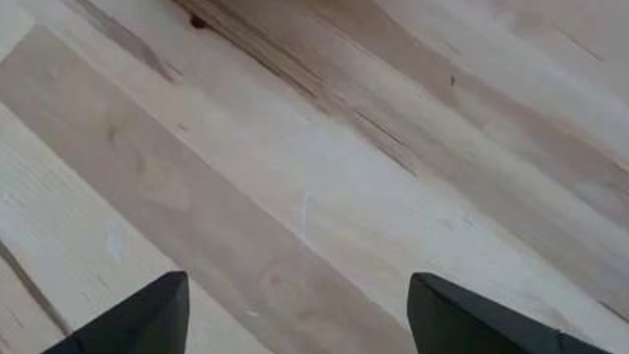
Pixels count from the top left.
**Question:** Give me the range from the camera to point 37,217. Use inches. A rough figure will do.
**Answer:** 9

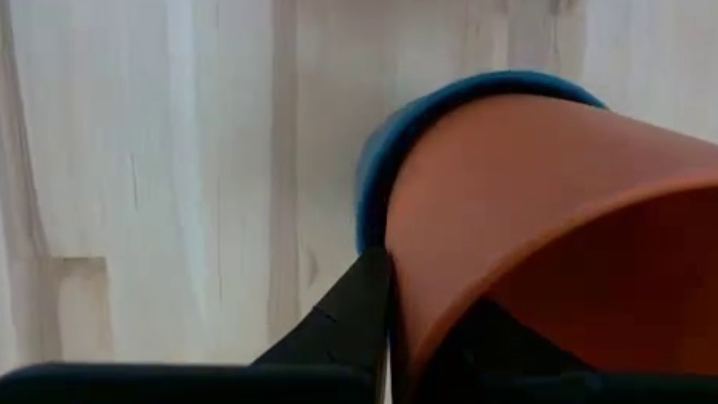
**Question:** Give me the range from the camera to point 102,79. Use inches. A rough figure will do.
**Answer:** 8

